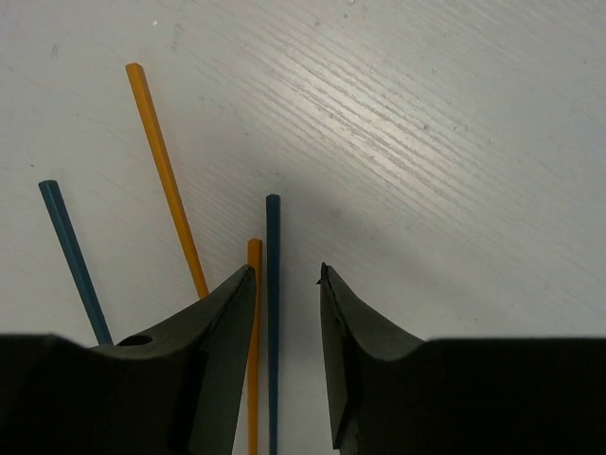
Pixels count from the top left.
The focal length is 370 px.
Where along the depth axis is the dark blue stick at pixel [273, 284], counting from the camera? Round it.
~21 cm.
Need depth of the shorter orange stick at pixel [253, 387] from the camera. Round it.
~22 cm.
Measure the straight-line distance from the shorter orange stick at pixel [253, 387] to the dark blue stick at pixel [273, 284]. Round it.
~7 cm.
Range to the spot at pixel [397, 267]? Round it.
~20 cm.
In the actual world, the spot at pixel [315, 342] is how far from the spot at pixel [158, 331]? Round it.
~14 cm.
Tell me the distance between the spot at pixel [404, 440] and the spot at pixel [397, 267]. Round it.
~16 cm.
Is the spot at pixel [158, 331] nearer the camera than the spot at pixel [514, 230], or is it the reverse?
The spot at pixel [158, 331].
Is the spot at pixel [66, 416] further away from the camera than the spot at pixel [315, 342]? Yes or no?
No.
